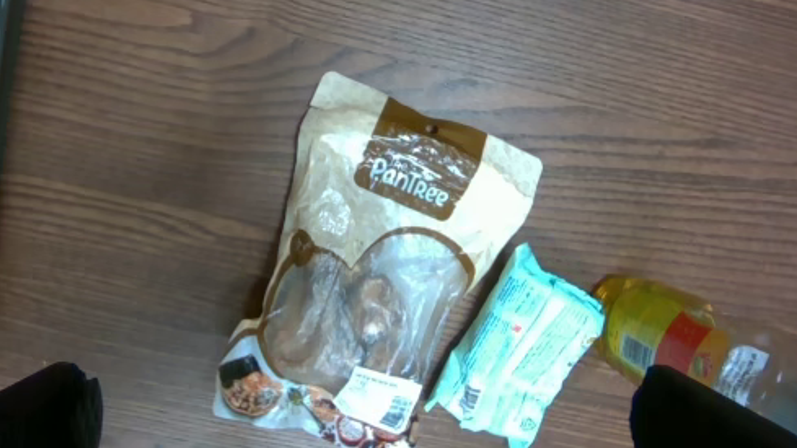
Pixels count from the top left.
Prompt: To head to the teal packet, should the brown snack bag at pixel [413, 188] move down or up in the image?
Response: down

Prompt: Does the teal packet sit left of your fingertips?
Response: no

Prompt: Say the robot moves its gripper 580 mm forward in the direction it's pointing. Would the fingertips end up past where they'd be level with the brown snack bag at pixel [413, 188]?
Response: yes

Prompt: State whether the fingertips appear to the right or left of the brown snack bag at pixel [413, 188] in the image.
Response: left

